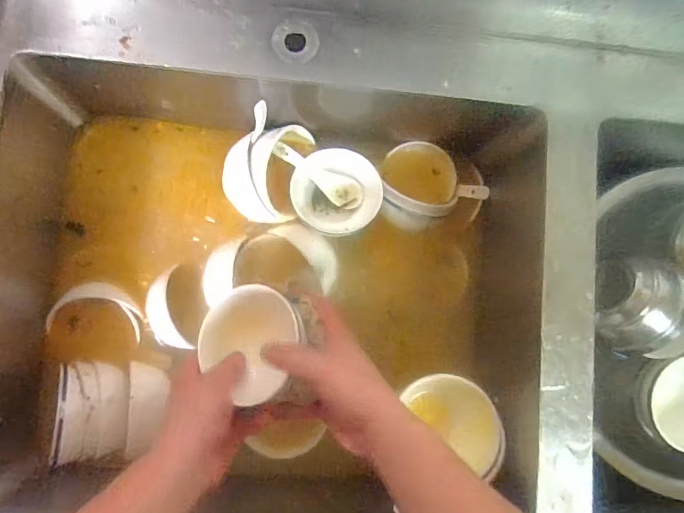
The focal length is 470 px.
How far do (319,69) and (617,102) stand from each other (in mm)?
310

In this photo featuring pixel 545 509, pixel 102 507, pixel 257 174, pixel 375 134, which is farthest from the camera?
pixel 375 134

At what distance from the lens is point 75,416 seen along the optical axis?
0.492 meters

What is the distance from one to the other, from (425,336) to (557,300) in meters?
0.193

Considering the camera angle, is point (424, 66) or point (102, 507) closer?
point (102, 507)

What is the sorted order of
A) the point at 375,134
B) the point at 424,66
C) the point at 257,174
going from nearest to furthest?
1. the point at 424,66
2. the point at 257,174
3. the point at 375,134

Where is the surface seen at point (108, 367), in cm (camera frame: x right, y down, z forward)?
(-27.1, 12.9, 53.8)

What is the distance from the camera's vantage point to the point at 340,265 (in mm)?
590

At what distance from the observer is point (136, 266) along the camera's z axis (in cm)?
56.4

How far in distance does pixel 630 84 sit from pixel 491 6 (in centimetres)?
16.8

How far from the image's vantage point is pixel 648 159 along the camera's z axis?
63.0 centimetres

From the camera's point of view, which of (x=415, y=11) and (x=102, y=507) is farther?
(x=415, y=11)

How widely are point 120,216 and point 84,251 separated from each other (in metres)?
0.059

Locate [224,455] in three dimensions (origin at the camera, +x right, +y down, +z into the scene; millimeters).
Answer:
(-102, 173, 407)

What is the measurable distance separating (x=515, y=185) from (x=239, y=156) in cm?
33.7

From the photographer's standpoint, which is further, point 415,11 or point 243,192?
point 243,192

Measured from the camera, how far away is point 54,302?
534 millimetres

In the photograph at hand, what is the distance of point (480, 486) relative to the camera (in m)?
0.352

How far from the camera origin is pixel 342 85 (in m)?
0.476

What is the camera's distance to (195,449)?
38.4cm

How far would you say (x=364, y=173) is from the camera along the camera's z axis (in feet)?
1.949

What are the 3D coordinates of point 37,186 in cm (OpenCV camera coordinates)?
(-32.7, -7.5, 49.4)

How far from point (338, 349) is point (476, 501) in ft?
0.506
